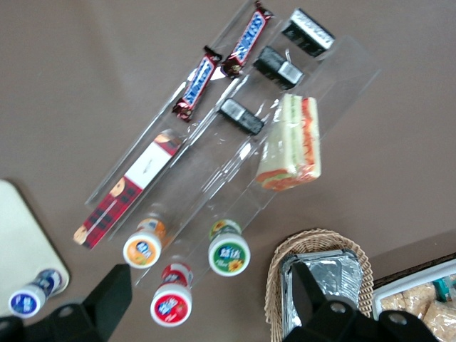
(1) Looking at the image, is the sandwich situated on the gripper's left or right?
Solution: Right
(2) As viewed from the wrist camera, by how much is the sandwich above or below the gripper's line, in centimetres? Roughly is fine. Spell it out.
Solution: Six centimetres up
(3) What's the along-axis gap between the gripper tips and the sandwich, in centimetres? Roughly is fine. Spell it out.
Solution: Twenty centimetres
